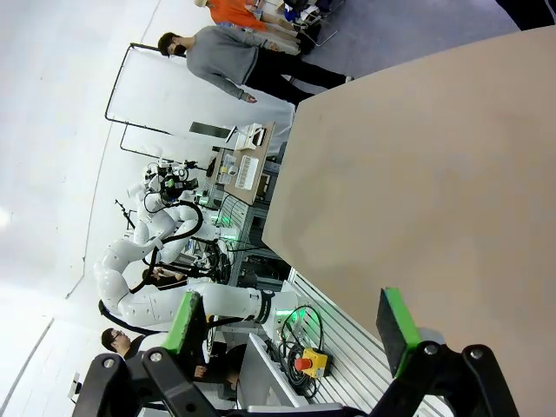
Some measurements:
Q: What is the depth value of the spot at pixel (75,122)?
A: 135.3 in.
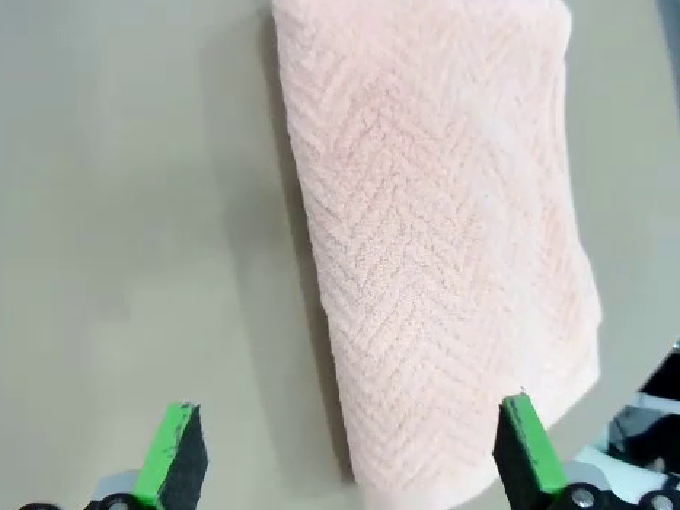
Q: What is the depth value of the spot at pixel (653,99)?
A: 22.4 in.
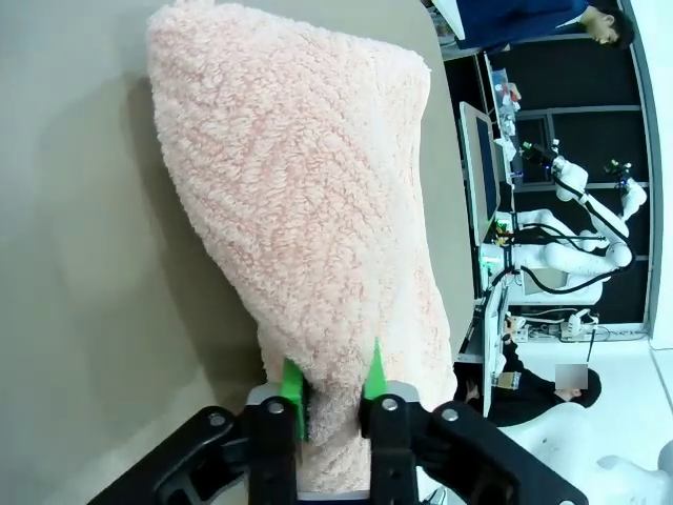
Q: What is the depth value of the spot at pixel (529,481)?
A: 2.9 in.
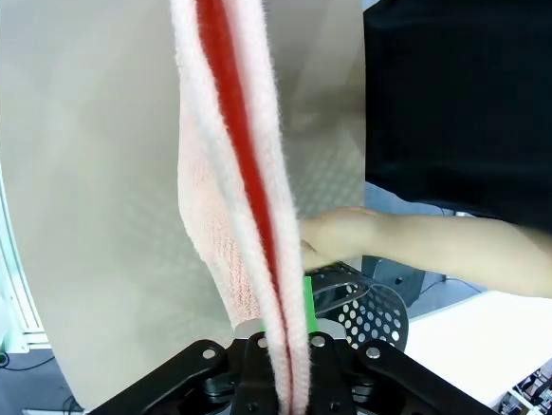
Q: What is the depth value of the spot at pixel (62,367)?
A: 20.0 in.
